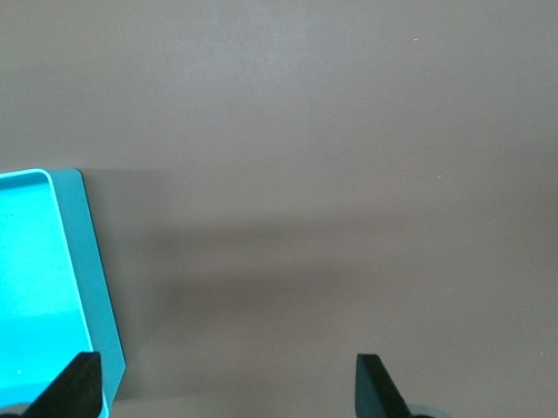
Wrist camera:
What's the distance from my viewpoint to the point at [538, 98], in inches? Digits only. 22.6
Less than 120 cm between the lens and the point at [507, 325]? yep
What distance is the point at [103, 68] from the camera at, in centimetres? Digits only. 53.8
